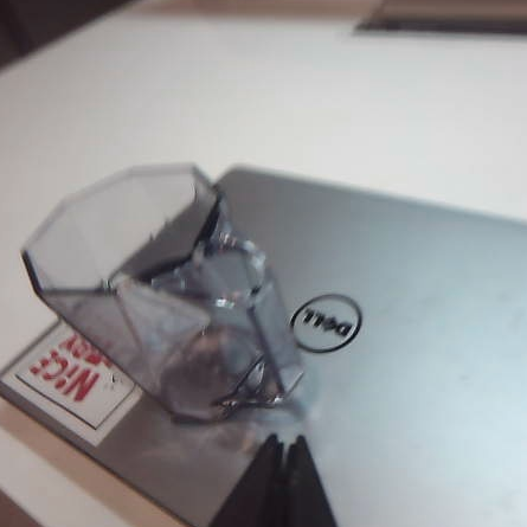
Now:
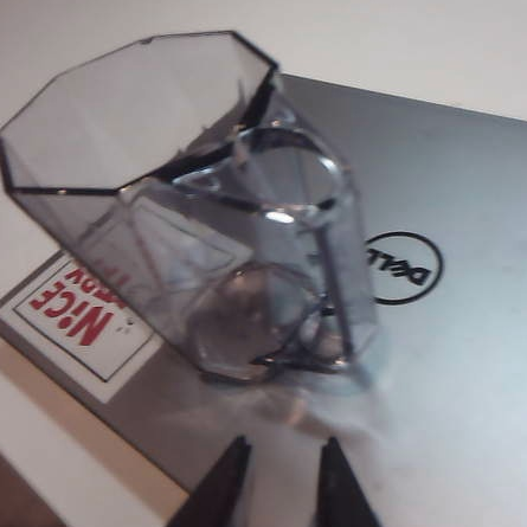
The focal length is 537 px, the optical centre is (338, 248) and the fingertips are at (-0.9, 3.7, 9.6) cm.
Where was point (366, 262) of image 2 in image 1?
[302, 321]
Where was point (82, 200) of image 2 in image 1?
[85, 296]
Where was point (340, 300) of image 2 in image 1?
[269, 353]
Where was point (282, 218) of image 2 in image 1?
[225, 303]
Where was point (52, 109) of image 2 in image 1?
[62, 229]
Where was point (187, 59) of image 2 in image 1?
[160, 186]
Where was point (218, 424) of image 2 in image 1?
[187, 455]
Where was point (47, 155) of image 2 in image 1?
[59, 261]
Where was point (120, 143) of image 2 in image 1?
[109, 246]
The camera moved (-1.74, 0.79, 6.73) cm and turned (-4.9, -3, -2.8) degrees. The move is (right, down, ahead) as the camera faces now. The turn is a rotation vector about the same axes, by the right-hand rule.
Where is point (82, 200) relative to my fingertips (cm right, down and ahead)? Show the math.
In image 1: (85, 296)
Lens distortion: small
Corrected for the turn = (85, 296) rotated by (4.9, 3, 2.8) degrees = (118, 238)
Parallax in y = 238 - 200 = 38 px
Pixels from centre = 238 - 248 = -10 px
Depth = (focal length * move down - pixels from centre * move ahead) / parallax = (537 * 0.79 - (-10) * 6.73) / 38 = (424.23 - (-67.3)) / 38 = 491.53 / 38 = 12.9 cm
Right of the camera = (x - centre x) * depth / focal length = (82 - 338) * 12.9 / 537 = -6.1 cm
Down from the camera = (y - centre y) * depth / focal length = (200 - 248) * 12.9 / 537 = -1.2 cm
From the fingertips = (right, down, depth) - fingertips = (-6.1, -1.2, 12.9) - (-0.9, 3.7, 9.6) = (-5.2, -4.9, 3.3) cm
Between the fingers? no
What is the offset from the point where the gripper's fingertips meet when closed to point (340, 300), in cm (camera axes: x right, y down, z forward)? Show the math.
In image 1: (269, 353)
Lens distortion: small
Corrected for the turn = (269, 353) rotated by (4.9, 3, 2.8) degrees = (294, 303)
Parallax in x = 294 - 340 = -46 px
Pixels from centre = 294 - 338 = -44 px
Depth = (focal length * move right - pixels from centre * move ahead) / parallax = (537 * (-1.74) - (-44) * 6.73) / (-46) = (-934.38 - (-296.12)) / (-46) = -638.26 / (-46) = 13.9 cm
Right of the camera = (x - centre x) * depth / focal length = (340 - 338) * 13.9 / 537 = 0.1 cm
Down from the camera = (y - centre y) * depth / focal length = (300 - 248) * 13.9 / 537 = 1.3 cm
From the fingertips = (right, down, depth) - fingertips = (0.1, 1.3, 13.9) - (-0.9, 3.7, 9.6) = (1.0, -2.4, 4.3) cm
Between the fingers? no
